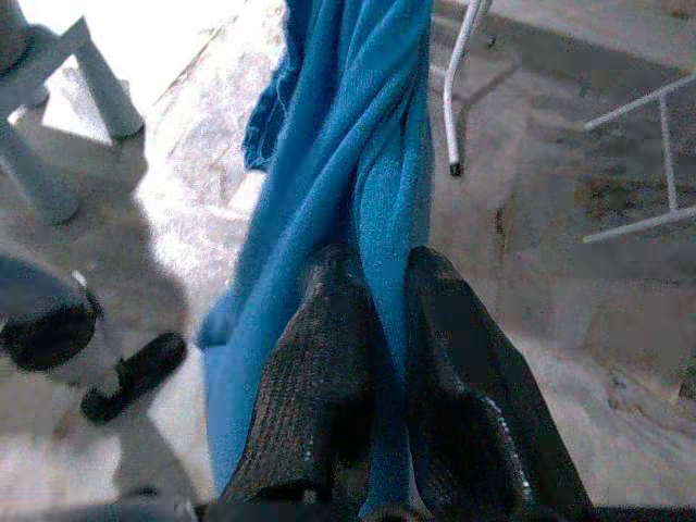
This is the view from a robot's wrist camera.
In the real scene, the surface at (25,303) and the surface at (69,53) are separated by 23.6 inches, point to point.
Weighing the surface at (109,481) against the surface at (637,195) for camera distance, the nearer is the surface at (109,481).
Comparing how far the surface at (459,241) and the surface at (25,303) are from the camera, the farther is the surface at (459,241).
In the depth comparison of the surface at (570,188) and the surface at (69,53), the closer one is the surface at (69,53).
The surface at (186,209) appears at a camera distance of 36.7 inches.
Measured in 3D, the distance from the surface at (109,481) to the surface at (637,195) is 50.5 inches.
